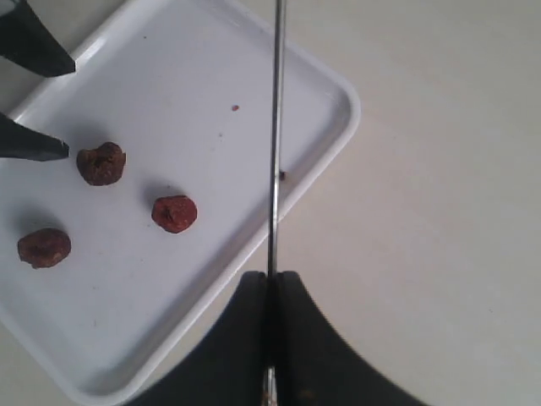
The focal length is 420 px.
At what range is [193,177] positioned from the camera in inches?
11.01

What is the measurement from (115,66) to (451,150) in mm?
242

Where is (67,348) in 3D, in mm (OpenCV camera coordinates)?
(-125, 100, 260)

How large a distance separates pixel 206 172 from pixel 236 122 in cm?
4.1

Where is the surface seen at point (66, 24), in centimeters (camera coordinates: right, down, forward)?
(-15.6, -12.4, 32.3)

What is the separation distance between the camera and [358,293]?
25.7 centimetres

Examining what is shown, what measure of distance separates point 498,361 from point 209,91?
0.247 metres

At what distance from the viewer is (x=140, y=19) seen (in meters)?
0.313

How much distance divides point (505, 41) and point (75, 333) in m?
0.346

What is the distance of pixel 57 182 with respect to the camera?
0.287 meters

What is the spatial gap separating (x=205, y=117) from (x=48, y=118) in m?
0.113

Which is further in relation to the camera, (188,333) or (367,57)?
(367,57)

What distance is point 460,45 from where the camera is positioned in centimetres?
29.4

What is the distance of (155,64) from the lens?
303 mm

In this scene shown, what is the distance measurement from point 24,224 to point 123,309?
91 mm

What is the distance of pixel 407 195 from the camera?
26.9 cm

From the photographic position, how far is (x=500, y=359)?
0.795 feet

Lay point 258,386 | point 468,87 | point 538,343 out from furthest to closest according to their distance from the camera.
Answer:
point 468,87 → point 538,343 → point 258,386

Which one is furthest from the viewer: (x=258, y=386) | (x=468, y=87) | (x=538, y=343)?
(x=468, y=87)

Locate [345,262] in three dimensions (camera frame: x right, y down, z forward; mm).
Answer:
(48, 48, 262)

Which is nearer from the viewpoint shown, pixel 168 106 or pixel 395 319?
pixel 395 319

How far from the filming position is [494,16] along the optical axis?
0.299m

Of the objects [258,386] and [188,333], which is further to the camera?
[188,333]
